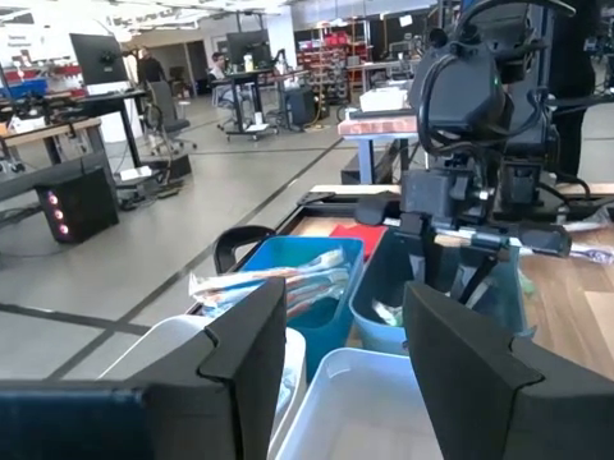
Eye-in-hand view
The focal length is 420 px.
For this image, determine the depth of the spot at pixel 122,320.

It's about 2.119 m away.

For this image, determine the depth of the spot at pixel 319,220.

It's about 0.744 m away.

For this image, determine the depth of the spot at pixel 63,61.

It's about 4.274 m away.

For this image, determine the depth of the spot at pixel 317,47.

It's about 5.253 m away.

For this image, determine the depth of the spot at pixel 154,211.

It's about 3.705 m away.

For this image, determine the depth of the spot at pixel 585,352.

It's about 0.372 m away.

